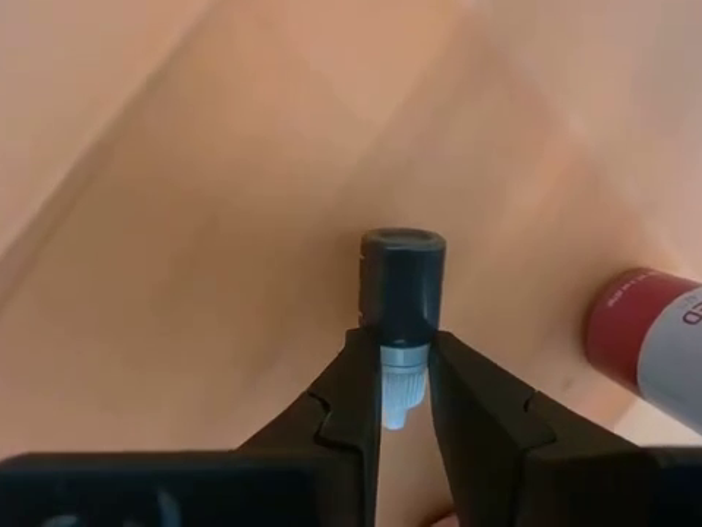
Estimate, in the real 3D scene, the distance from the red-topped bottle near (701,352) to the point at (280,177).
9.8 cm
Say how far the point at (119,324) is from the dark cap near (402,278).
6.0 cm
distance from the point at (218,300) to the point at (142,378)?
2.4 cm
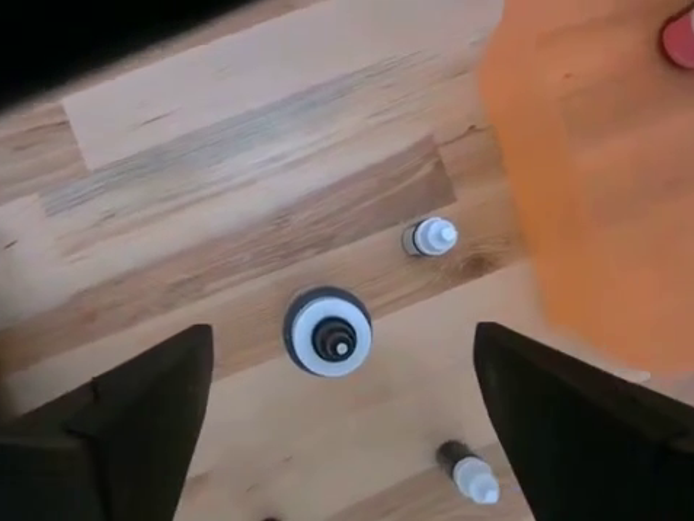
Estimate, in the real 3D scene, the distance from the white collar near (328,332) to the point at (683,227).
23.6 cm
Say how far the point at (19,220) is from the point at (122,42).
11.2 cm
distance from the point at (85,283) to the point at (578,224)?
27.5 cm
